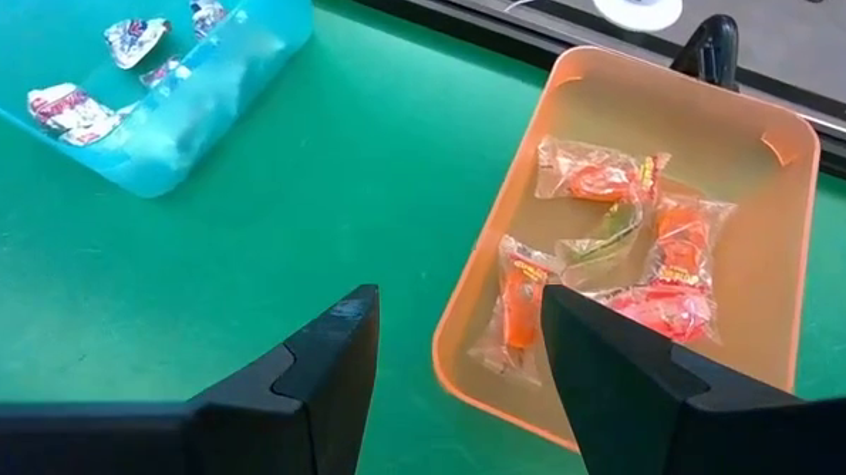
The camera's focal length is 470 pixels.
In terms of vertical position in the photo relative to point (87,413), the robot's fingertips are further up.
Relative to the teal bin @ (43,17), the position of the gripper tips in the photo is lower.
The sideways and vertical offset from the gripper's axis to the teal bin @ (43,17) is 11.3 inches to the left and 3.3 inches up.
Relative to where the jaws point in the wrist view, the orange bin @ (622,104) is 1.3 inches up.
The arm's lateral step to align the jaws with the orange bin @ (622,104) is 3.8 inches to the right.
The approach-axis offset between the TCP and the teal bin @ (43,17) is 10.4 inches.
